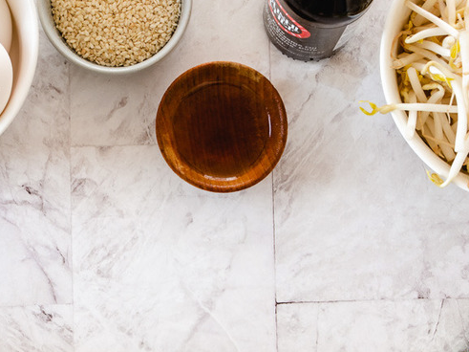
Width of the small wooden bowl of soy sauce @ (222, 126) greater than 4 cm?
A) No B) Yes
B

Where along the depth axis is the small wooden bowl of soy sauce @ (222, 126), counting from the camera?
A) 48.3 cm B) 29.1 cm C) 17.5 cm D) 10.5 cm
A

